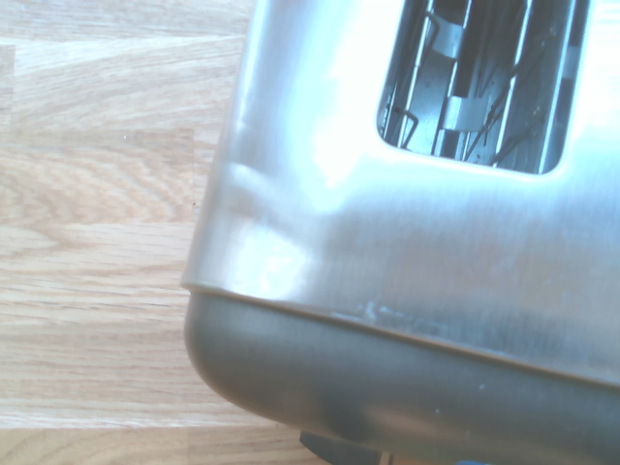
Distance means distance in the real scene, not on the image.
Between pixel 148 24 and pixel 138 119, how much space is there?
0.166 feet

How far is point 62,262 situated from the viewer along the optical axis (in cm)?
29.0

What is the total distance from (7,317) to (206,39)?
6.66 inches

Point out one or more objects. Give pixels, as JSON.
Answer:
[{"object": "toaster", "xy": [407, 252]}]

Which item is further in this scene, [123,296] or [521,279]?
[123,296]

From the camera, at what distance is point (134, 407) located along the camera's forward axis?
10.99 inches

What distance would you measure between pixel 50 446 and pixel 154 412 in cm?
5.1

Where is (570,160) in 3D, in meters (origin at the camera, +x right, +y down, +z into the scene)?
(0.060, -0.015, 0.137)

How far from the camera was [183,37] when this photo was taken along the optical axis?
0.303m

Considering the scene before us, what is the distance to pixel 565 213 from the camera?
0.445 feet

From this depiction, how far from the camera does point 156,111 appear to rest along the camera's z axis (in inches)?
11.76

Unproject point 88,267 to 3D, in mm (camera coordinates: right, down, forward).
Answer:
(-109, 20, 289)

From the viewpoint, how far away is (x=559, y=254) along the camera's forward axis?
0.134 m

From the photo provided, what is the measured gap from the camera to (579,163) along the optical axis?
0.137 metres

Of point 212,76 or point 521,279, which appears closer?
point 521,279

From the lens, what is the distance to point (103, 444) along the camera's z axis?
0.278 m

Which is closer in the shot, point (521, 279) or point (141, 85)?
point (521, 279)

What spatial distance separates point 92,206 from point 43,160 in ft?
0.116
